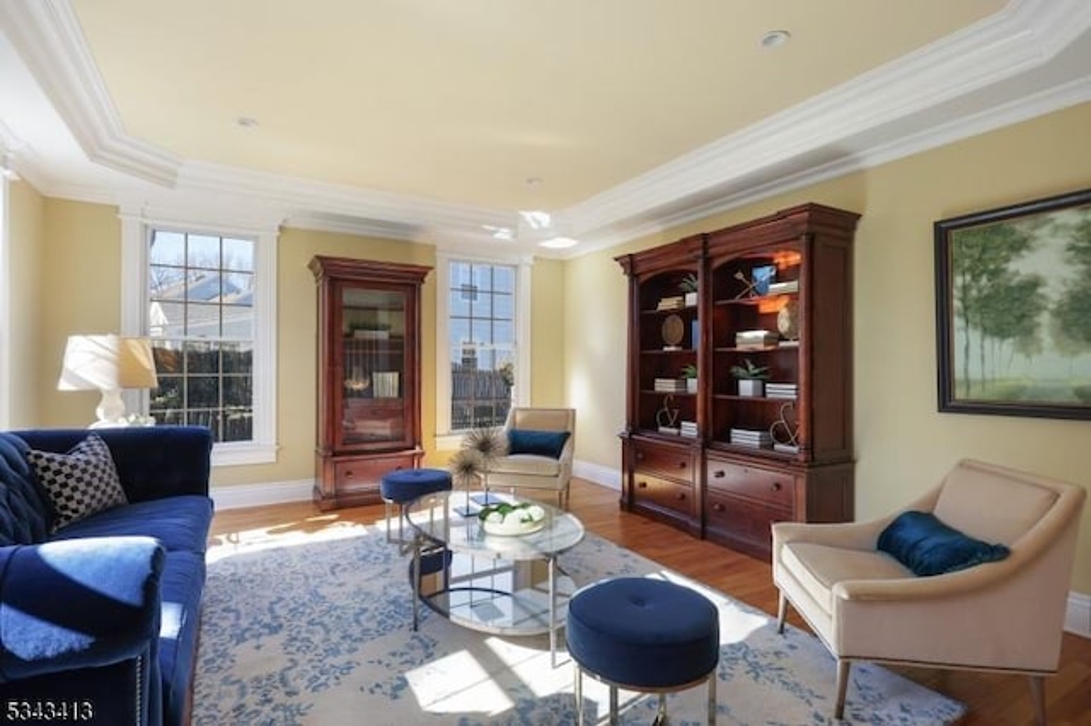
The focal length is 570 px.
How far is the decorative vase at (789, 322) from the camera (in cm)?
386.7
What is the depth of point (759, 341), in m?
3.963
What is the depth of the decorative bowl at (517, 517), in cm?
272.3
